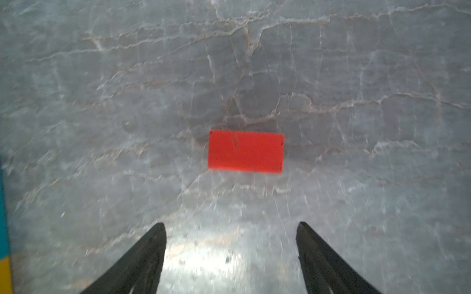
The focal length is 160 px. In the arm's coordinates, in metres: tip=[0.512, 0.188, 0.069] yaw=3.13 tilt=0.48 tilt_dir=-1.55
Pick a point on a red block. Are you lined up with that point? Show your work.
Red block: pixel (246, 151)
Where the gripper would land: (233, 203)
Offset right in the picture ≈ 0.009 m
Offset up in the picture ≈ 0.045 m
Picture right, in the arm's axes = (cos(yaw), sin(yaw)) = (cos(3.13), sin(3.13)) = (-1.000, 0.012)
Picture up, in the arm's axes = (-sin(yaw), cos(yaw)) = (-0.012, -1.000)
Move = offset right × picture right + offset up × picture up = 0.009 × (-1.000, 0.012) + 0.045 × (-0.012, -1.000) = (-0.010, -0.045) m
New position = tip + move = (0.512, 0.188) + (-0.010, -0.045) = (0.502, 0.143) m
Distance to move = √((-0.010)² + (-0.045)²) = 0.046 m
Lined up (within 0.02 m)? 0.046 ≥ 0.02, so no
